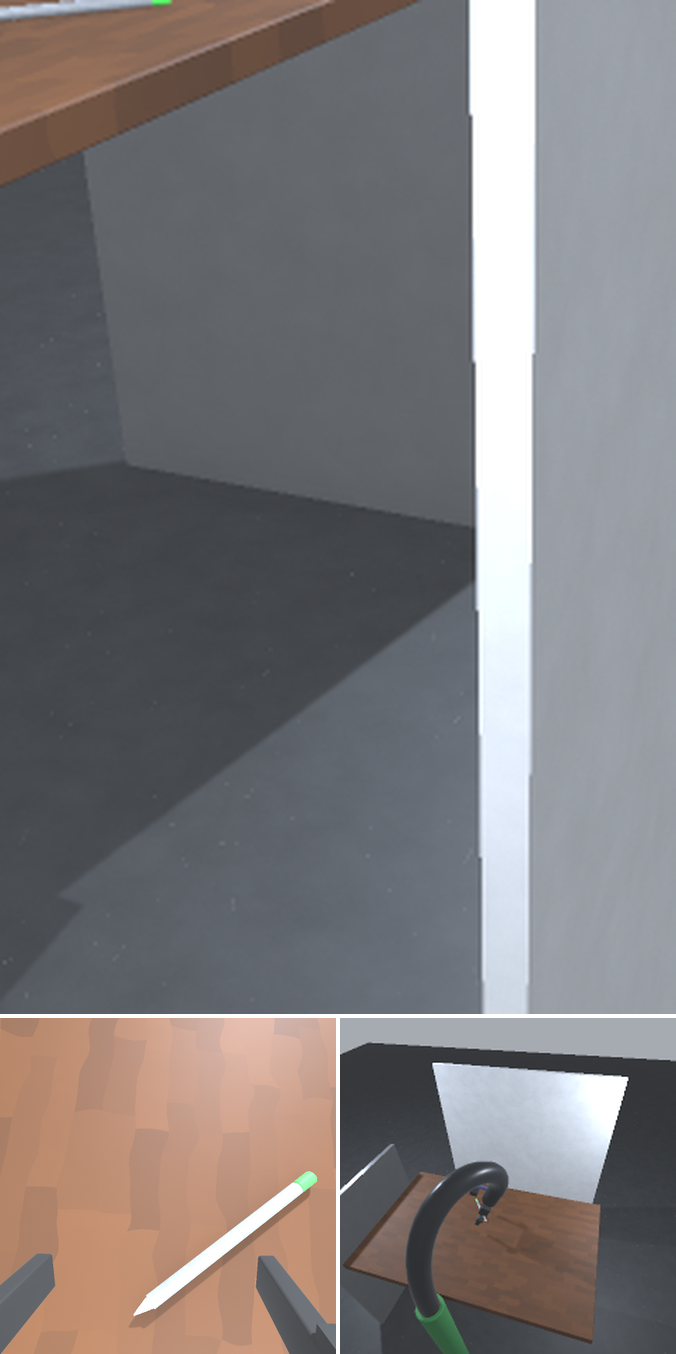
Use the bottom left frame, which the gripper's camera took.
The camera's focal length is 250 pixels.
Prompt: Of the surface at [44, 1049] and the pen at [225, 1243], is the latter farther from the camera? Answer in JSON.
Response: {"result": false}

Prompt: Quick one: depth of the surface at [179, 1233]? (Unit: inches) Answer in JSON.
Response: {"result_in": 6.2}

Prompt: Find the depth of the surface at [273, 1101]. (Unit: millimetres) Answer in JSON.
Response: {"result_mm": 184}

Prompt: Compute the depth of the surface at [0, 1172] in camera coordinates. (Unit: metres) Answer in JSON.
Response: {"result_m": 0.163}

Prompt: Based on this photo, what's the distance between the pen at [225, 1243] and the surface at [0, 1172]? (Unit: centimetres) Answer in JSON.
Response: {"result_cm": 14.6}

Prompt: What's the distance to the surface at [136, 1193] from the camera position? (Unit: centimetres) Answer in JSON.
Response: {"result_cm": 16.3}

